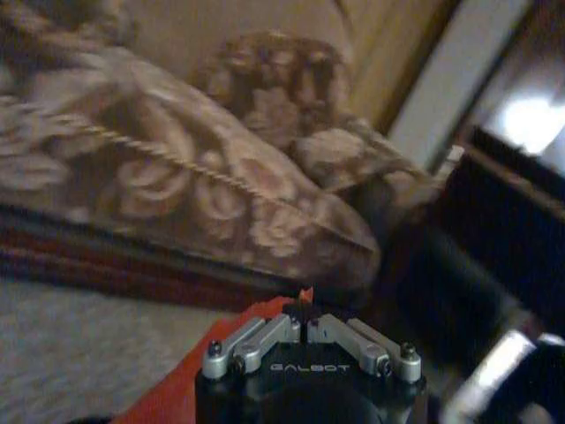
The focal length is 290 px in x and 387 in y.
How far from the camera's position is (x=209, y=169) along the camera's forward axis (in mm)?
688

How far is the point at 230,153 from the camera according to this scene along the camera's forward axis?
0.751 metres

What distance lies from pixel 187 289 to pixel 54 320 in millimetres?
321

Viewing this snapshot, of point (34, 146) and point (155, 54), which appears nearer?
point (34, 146)

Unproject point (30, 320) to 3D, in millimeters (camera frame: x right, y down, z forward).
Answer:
(-599, 185, 670)

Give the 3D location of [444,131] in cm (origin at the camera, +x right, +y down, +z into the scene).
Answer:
(122.6, -48.8, 221.3)

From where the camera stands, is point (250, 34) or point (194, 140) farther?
point (250, 34)

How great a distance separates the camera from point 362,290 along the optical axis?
3.847 ft

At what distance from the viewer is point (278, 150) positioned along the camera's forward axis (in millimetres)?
1379

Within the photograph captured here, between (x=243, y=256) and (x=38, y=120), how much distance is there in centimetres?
48.3

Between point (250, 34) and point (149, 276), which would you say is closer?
point (149, 276)

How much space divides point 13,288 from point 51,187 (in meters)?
0.317

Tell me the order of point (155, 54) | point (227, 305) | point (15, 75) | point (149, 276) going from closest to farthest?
point (15, 75) → point (149, 276) → point (227, 305) → point (155, 54)

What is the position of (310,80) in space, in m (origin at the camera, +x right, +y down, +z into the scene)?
(0.125, -0.522, 1.488)

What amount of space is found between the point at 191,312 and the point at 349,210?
26.17 inches

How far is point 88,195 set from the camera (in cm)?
56.6

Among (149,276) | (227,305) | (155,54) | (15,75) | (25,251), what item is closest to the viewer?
(15,75)

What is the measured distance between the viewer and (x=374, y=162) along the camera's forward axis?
4.252 ft

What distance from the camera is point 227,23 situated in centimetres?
140.5

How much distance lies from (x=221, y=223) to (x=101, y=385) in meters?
0.401

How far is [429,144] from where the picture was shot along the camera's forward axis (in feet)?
7.432

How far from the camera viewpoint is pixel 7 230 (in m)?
0.602

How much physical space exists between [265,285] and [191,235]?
0.397m
